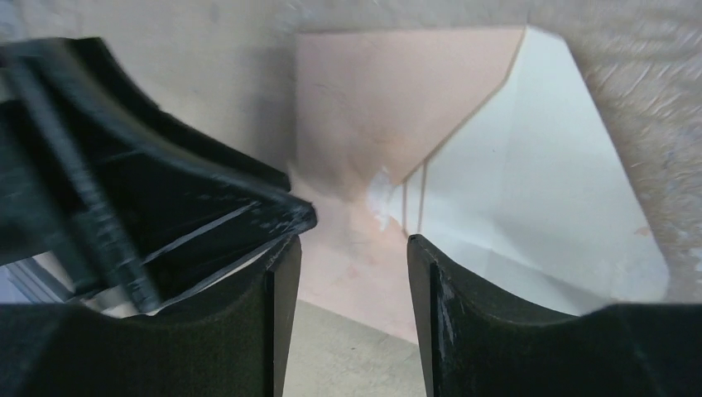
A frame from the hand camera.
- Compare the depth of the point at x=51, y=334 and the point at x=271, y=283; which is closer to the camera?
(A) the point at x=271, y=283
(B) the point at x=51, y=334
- (B) the point at x=51, y=334
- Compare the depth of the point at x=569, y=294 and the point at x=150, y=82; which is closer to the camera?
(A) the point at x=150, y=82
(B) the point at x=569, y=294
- (B) the point at x=569, y=294
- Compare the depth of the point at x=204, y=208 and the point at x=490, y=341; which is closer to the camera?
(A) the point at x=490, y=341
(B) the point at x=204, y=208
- (A) the point at x=490, y=341
